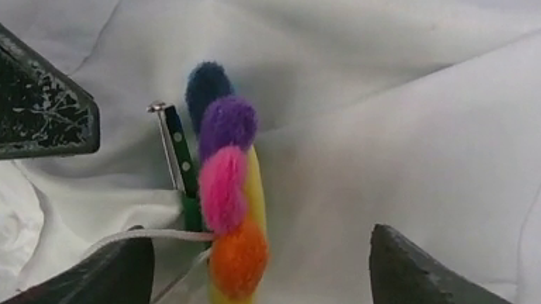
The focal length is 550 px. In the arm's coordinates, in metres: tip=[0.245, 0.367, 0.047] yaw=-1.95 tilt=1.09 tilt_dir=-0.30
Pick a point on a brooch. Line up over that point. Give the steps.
Brooch: at (226, 201)
Going straight down, the gripper lands at: (260, 237)
Gap right in the image ≈ -0.004 m
Gap up in the image ≈ 0.006 m
Image right, in the arm's axes = (cos(yaw), sin(yaw)) = (cos(-1.95), sin(-1.95)) = (-0.370, -0.929)
Image up, in the arm's axes = (-sin(yaw), cos(yaw)) = (0.929, -0.370)
Move = gap right * image right + gap up * image up = -0.004 * (-0.370, -0.929) + 0.006 * (0.929, -0.370) = (0.007, 0.001) m
Target = tip + move = (0.245, 0.367) + (0.007, 0.001) = (0.252, 0.368) m
Length of the move = sqrt(0.007^2 + 0.001^2) = 0.007 m
Lined up to begin with (within 0.02 m)? 0.007 < 0.02, so yes
